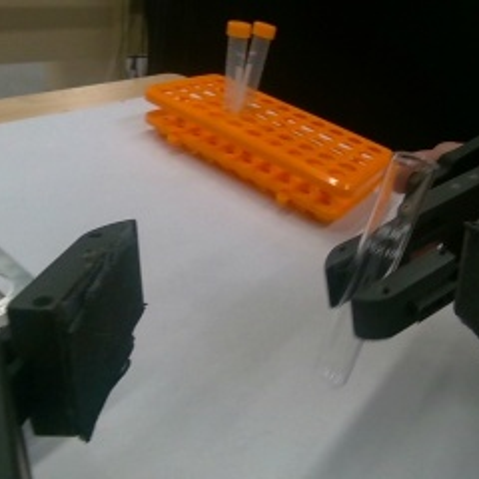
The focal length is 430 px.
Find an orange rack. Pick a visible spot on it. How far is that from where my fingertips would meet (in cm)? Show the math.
Where the fingertips would meet: pixel (293, 247), depth ≈ 11.2 cm
Orange rack: pixel (292, 154), depth ≈ 38.6 cm
Ahead = object depth - fingertip depth = 38.6 - 11.2 = 27.4 cm
Right of the fingertips ≈ 2.3 cm
Down from the fingertips ≈ -7.8 cm
Total distance = sqrt(ahead^2 + right^2 + down^2) = sqrt(27.4^2 + 2.3^2 + (-7.8)^2) = 28.6 cm
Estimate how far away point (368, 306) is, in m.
0.14
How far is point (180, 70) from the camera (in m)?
1.52
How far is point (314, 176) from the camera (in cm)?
36.8
